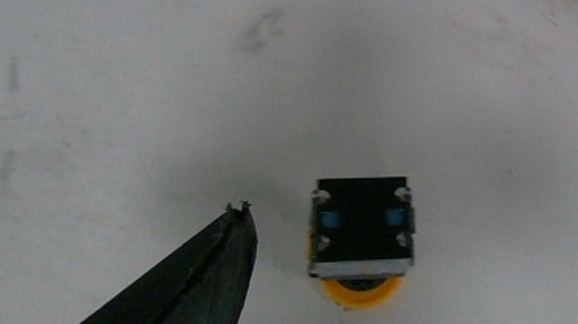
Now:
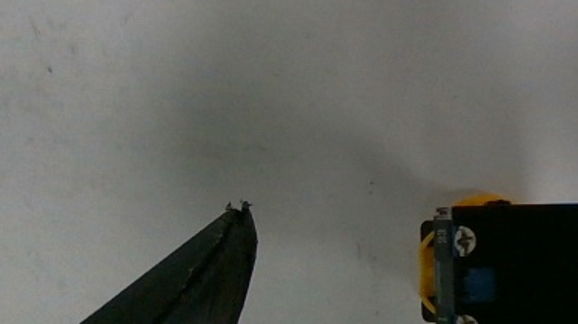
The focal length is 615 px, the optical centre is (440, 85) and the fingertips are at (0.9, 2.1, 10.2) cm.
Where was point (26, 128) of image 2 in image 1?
[49, 183]
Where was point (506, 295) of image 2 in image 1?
[346, 225]
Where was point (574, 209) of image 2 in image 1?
[386, 179]
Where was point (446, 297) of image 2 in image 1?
[313, 226]
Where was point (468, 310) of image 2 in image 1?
[323, 233]
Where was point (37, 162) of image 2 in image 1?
[54, 205]
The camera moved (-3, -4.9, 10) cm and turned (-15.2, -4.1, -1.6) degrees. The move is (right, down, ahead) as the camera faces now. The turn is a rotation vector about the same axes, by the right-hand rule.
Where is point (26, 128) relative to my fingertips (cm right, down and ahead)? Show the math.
Match in image 1: (49, 183)
Lens distortion: small
With the camera's turn undone = (49, 183) rotated by (15.2, 4.1, 1.6) degrees = (110, 8)
Shift in y = 8 - 128 = -120 px
Pixels from centre = 8 - 85 = -77 px
Depth = (focal length × move down - pixels from centre × move ahead) / shift = (615 × (-4.9) - (-77) × 10) / (-120) = (-3013.5 - (-770)) / (-120) = -2243.5 / (-120) = 18.7 cm
Right of the camera = (x - centre x) × depth / focal length = (26 - 440) × 18.7 / 615 = -12.6 cm
Down from the camera = (y - centre y) × depth / focal length = (128 - 85) × 18.7 / 615 = 1.3 cm
From the fingertips = (right, down, depth) - fingertips = (-12.6, 1.3, 18.7) - (0.9, 2.1, 10.2) = (-13.5, -0.8, 8.5) cm
Between the fingers? no
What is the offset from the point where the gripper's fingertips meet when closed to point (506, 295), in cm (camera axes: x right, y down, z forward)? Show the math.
Match in image 1: (346, 225)
Lens distortion: small
With the camera's turn undone = (346, 225) rotated by (15.2, 4.1, 1.6) degrees = (391, 57)
Shift in y = 57 - 295 = -238 px
Pixels from centre = 57 - 85 = -28 px
Depth = (focal length × move down - pixels from centre × move ahead) / shift = (615 × (-4.9) - (-28) × 10) / (-238) = (-3013.5 - (-280)) / (-238) = -2733.5 / (-238) = 11.5 cm
Right of the camera = (x - centre x) × depth / focal length = (506 - 440) × 11.5 / 615 = 1.2 cm
Down from the camera = (y - centre y) × depth / focal length = (295 - 85) × 11.5 / 615 = 3.9 cm
From the fingertips = (right, down, depth) - fingertips = (1.2, 3.9, 11.5) - (0.9, 2.1, 10.2) = (0.3, 1.8, 1.3) cm
Between the fingers? no
